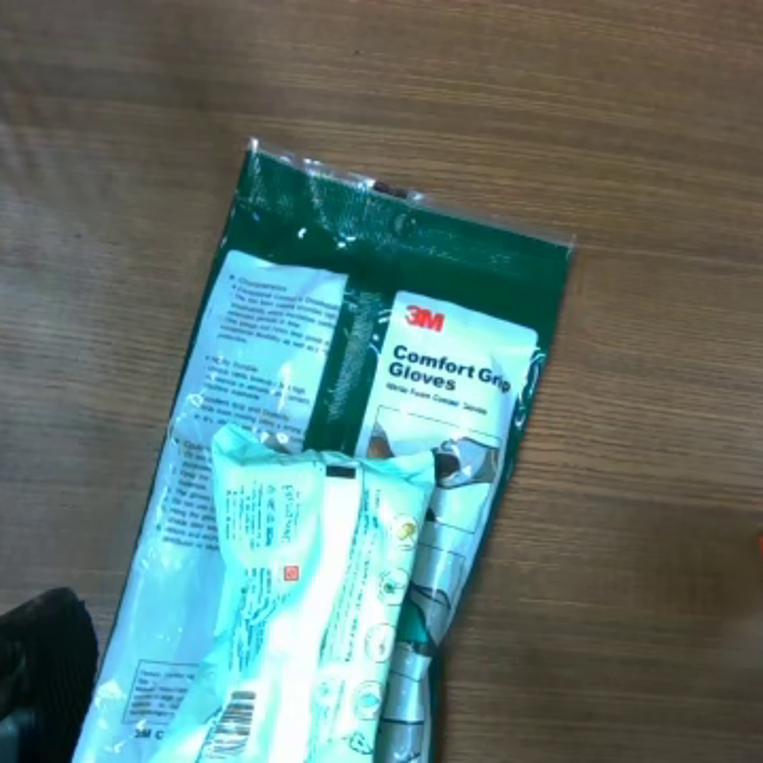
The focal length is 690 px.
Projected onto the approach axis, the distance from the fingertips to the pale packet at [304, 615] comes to 4 inches.
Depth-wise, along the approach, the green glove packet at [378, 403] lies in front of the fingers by 7 inches.
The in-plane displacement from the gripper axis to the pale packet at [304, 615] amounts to 2 inches to the left and 4 inches down.
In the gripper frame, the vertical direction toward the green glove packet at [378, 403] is down.
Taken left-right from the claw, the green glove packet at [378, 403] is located 1 inch to the left.
